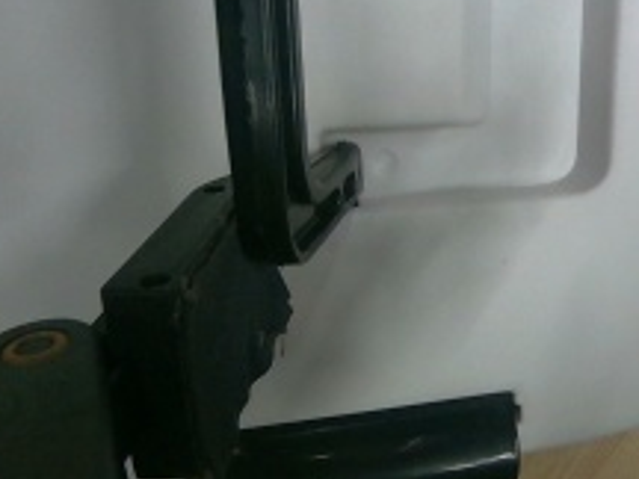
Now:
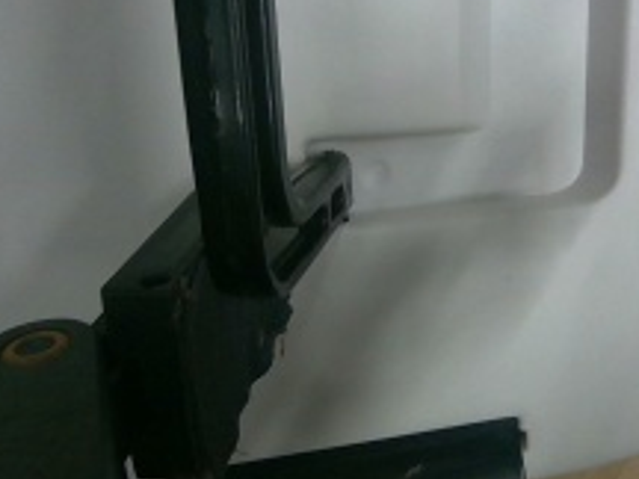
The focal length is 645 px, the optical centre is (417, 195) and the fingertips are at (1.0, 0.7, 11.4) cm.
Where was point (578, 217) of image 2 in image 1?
[571, 207]
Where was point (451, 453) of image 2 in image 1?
[449, 425]
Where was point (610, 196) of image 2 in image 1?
[601, 188]
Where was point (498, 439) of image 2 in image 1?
[494, 412]
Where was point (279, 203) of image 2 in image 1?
[299, 183]
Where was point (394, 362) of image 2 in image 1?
[397, 336]
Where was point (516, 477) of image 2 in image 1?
[510, 448]
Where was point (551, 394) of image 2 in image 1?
[545, 371]
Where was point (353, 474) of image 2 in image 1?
[357, 442]
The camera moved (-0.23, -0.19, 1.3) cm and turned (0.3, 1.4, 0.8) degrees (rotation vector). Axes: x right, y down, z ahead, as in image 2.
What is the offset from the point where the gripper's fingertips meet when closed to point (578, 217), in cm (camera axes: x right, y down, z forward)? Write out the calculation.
Match in image 1: (571, 207)
Lens distortion: small
Without the rotation = (571, 207) rotated by (-0.3, -1.4, -0.8) degrees = (555, 208)
Shift in x = 555 - 578 = -23 px
Pixels from centre = 555 - 417 = 138 px
Depth = (focal length · move right - pixels from centre · move ahead) / shift = (645 · (-0.23) - 138 · 1.3) / (-23) = (-148.35 - 179.4) / (-23) = -327.75 / (-23) = 14.2 cm
Right of the camera = (x - centre x) · depth / focal length = (578 - 417) · 14.2 / 645 = 3.5 cm
Down from the camera = (y - centre y) · depth / focal length = (217 - 195) · 14.2 / 645 = 0.5 cm
From the fingertips = (right, down, depth) - fingertips = (3.5, 0.5, 14.2) - (1.0, 0.7, 11.4) = (2.5, -0.2, 2.8) cm
Between the fingers? no
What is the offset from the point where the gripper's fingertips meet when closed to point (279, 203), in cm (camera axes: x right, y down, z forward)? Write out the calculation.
Match in image 1: (299, 183)
Lens distortion: small
Without the rotation = (299, 183) rotated by (-0.3, -1.4, -0.8) degrees = (283, 188)
Shift in y = 188 - 203 = -15 px
Pixels from centre = 188 - 195 = -7 px
Depth = (focal length · move down - pixels from centre · move ahead) / shift = (645 · (-0.19) - (-7) · 1.3) / (-15) = (-122.55 - (-9.1)) / (-15) = -113.45 / (-15) = 7.6 cm
Right of the camera = (x - centre x) · depth / focal length = (279 - 417) · 7.6 / 645 = -1.6 cm
Down from the camera = (y - centre y) · depth / focal length = (203 - 195) · 7.6 / 645 = 0.1 cm
From the fingertips = (right, down, depth) - fingertips = (-1.6, 0.1, 7.6) - (1.0, 0.7, 11.4) = (-2.6, -0.6, -3.8) cm
Between the fingers? maybe
